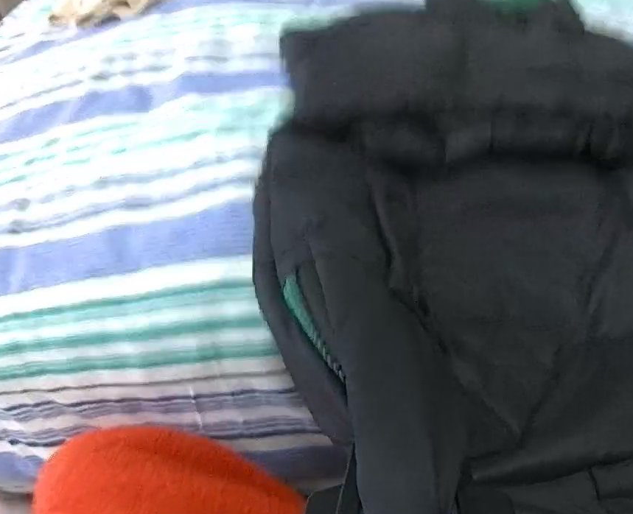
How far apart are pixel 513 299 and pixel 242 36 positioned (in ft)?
1.494

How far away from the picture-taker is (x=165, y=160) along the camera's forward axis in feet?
1.275

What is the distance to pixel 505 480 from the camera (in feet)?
0.461

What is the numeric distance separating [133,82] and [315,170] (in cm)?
35.0

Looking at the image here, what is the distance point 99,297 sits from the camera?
0.312 meters

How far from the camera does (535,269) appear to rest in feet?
0.686

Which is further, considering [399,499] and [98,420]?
[98,420]

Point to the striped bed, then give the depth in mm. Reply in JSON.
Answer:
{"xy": [77, 202], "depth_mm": 374}

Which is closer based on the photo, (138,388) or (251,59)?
(138,388)

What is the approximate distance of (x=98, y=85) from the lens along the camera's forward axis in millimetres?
477

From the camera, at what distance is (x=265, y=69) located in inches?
17.86

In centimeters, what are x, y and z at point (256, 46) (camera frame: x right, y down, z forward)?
(-7.7, -24.4, 48.3)

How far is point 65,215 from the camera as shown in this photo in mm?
366

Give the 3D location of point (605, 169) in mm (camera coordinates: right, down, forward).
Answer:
(196, -70, 269)

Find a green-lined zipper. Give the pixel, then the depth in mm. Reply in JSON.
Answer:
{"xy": [308, 320], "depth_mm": 178}

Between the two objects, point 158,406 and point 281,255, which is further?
point 158,406

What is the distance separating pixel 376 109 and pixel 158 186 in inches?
7.82

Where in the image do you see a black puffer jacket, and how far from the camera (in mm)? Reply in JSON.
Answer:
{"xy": [555, 233], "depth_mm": 226}

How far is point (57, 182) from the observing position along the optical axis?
0.393 m

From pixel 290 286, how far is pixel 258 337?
0.334 ft
